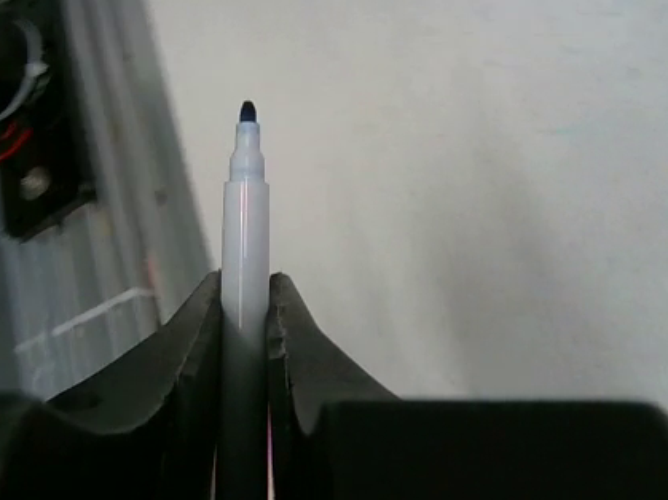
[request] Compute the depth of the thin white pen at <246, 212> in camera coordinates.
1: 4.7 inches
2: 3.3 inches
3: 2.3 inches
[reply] 1
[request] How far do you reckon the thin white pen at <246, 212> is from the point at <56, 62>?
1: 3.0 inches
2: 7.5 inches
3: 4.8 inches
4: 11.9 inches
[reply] 4
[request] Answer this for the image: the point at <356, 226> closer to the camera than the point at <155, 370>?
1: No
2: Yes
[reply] 1
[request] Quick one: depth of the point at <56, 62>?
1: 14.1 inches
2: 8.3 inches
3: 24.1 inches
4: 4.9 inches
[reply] 1
